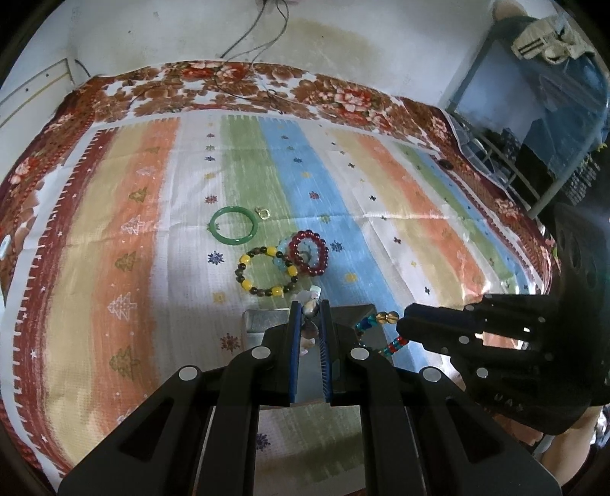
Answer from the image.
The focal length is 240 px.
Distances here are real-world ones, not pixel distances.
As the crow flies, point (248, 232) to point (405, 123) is 103.9 centimeters.
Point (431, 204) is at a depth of 58.3 centimeters.
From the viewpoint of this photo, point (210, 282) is 27.9 centimeters away.
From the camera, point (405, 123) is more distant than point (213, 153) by 53.2 centimeters.
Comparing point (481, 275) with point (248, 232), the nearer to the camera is point (248, 232).
